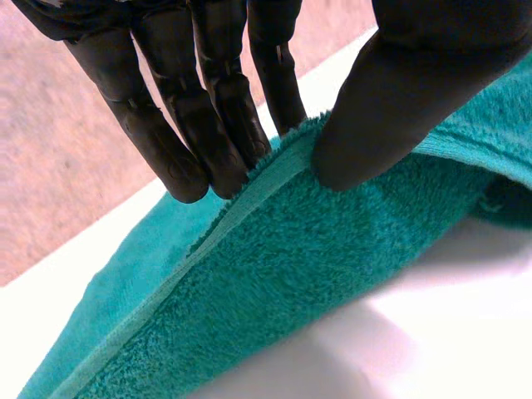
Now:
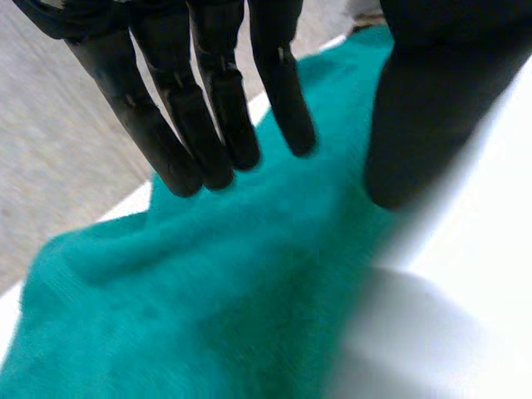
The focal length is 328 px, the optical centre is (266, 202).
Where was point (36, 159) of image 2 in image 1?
[100, 111]
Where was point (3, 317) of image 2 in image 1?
[68, 270]
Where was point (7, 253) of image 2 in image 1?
[67, 205]
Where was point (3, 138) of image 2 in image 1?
[69, 86]
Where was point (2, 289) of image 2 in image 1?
[62, 240]
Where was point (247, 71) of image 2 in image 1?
[315, 33]
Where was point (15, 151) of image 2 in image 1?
[80, 101]
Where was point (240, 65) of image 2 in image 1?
[309, 25]
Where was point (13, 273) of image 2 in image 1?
[72, 225]
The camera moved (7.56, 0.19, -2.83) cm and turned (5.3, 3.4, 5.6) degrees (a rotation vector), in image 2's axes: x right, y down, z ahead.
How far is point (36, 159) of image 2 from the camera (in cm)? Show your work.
Match in image 1: (100, 111)
Lens distortion: small
Corrected for the turn = (100, 111) rotated by (-5.3, -3.4, -5.6) degrees = (71, 158)
Shift in x = 71 − 36 = 35 px
Pixels from centre = 71 − 266 = -195 px
Depth = (focal length × move right − pixels from centre × move ahead) / shift = (328 × 7.56 − (-195) × (-2.83)) / 35 = (2479.68 − 551.85) / 35 = 1927.83 / 35 = 55.1 cm
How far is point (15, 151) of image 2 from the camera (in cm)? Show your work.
Match in image 1: (80, 101)
Lens distortion: small
Corrected for the turn = (80, 101) rotated by (-5.3, -3.4, -5.6) degrees = (50, 150)
Shift in x = 50 − 15 = 35 px
Pixels from centre = 50 − 266 = -216 px
Depth = (focal length × move right − pixels from centre × move ahead) / shift = (328 × 7.56 − (-216) × (-2.83)) / 35 = (2479.68 − 611.28) / 35 = 1868.4 / 35 = 53.4 cm
